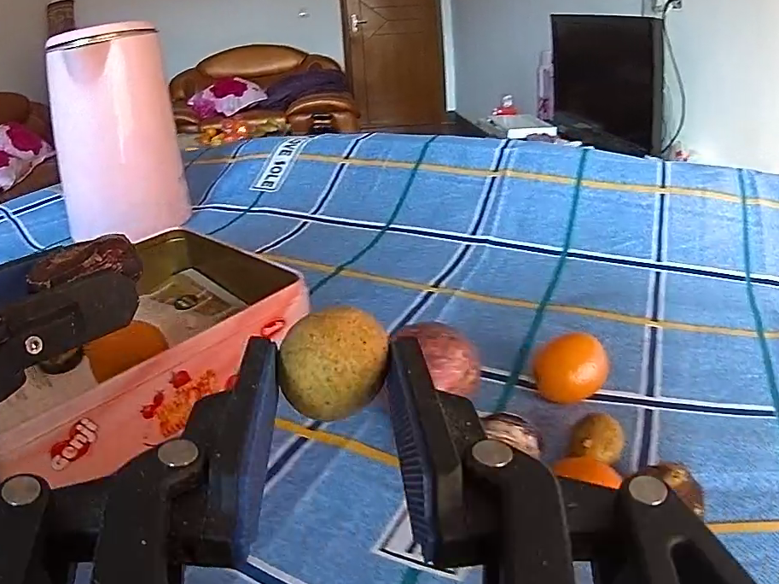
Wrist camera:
Question: The kiwi at pixel x=333, y=359 width, in mm? Number only.
Answer: 23

Question: Okay, the kiwi at pixel x=333, y=359 versus the blue checked cloth: which one's closer to the camera?
Answer: kiwi

Question: what is distance of the orange at pixel x=570, y=366 to the camera
Report lengths in mm. Number only.
Answer: 230

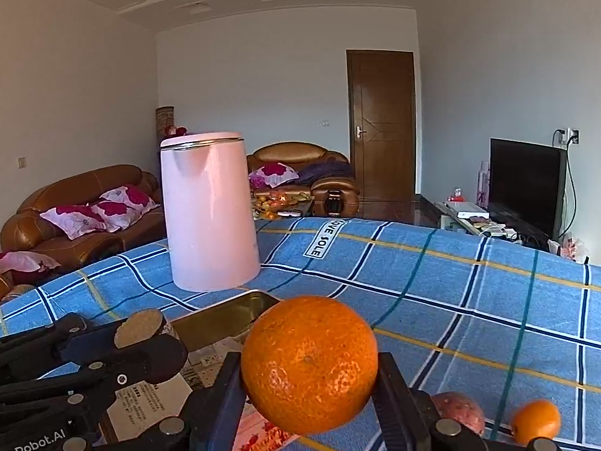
Question: The orange at pixel x=307, y=352 width, in mm? Number only.
Answer: 43

Question: what is distance of the orange at pixel x=307, y=352 to the camera
Report lengths in mm. Number only.
Answer: 98

